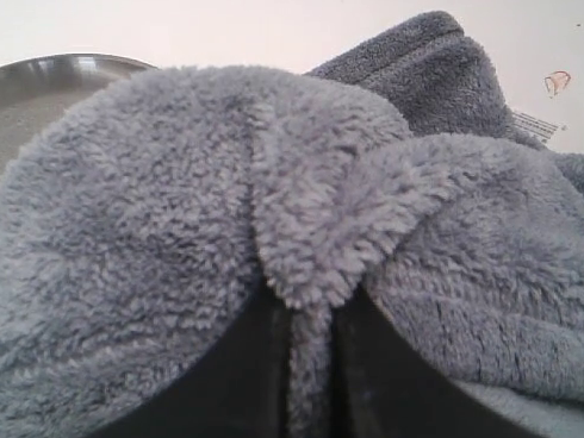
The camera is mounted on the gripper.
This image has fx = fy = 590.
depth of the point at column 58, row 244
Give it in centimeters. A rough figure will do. It's 11 cm away.
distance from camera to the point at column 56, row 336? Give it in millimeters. It's 102 mm away.
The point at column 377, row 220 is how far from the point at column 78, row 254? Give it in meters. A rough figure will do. The distance is about 0.05 m.
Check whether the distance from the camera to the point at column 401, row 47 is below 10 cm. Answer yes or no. no
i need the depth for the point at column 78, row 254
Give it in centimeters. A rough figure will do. Depth: 11 cm.
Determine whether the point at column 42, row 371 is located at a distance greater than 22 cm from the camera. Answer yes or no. no
